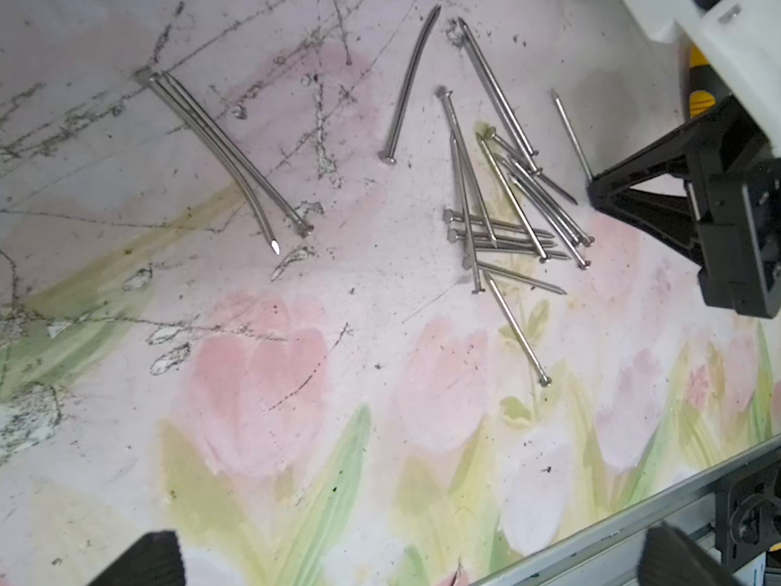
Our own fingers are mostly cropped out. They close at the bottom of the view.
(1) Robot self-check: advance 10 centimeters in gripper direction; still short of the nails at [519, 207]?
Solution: yep
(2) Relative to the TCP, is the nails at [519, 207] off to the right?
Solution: yep
